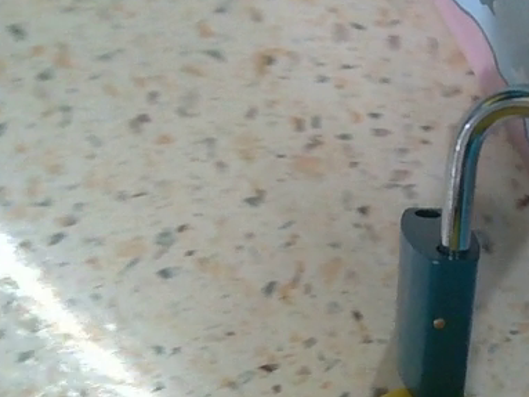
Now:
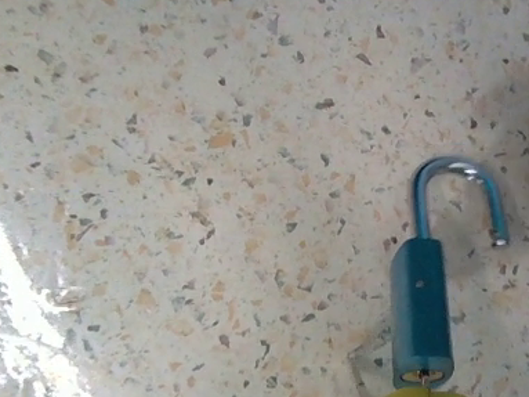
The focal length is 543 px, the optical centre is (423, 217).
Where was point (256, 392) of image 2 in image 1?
[17, 340]
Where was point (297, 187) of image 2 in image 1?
out of view
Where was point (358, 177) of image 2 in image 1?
[70, 46]
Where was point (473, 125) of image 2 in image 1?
out of view
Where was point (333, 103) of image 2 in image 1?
out of view
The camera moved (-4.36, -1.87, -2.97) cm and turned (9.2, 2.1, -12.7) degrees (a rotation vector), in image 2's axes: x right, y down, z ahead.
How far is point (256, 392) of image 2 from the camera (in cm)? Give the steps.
In image 1: (17, 340)
Lens distortion: too large to triangulate
Estimated depth ~ 11.9 cm
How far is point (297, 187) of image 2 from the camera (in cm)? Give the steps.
In image 1: out of view, so can't triangulate
Estimated depth ~ 12.3 cm
